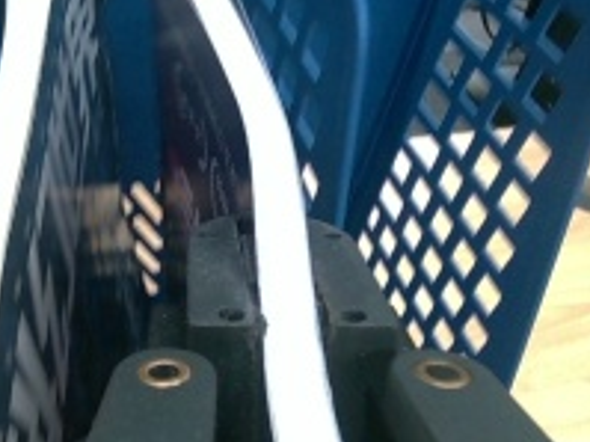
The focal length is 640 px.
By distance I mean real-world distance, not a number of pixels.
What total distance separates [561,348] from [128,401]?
0.440 m

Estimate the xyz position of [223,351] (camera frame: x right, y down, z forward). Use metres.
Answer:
(-0.009, 0.016, 0.076)

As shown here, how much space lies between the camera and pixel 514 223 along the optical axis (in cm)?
24.3

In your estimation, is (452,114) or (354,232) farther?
(354,232)

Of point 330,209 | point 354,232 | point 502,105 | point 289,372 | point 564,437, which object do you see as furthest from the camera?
point 564,437

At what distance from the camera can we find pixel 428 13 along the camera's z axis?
25.8 cm

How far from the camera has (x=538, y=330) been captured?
461 mm

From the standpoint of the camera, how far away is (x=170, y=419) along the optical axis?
6.2cm

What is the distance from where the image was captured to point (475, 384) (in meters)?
0.072

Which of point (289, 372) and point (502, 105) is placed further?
point (502, 105)

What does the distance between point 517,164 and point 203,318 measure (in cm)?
18.0

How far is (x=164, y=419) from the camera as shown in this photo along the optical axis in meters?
0.062

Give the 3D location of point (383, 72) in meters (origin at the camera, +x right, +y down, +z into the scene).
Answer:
(0.036, -0.062, 0.278)

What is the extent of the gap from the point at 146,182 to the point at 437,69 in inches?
4.96

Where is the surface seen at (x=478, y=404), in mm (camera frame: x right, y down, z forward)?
(18, 19, 68)

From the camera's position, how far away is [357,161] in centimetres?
31.5

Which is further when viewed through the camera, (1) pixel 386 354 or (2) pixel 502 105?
(2) pixel 502 105

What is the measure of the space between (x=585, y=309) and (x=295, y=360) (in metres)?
0.460

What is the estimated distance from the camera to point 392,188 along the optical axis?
0.998ft

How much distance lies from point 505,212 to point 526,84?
0.157 ft

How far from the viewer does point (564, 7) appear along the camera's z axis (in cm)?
20.7

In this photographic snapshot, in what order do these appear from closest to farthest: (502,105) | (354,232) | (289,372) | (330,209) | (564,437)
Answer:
(289,372) → (330,209) → (502,105) → (354,232) → (564,437)
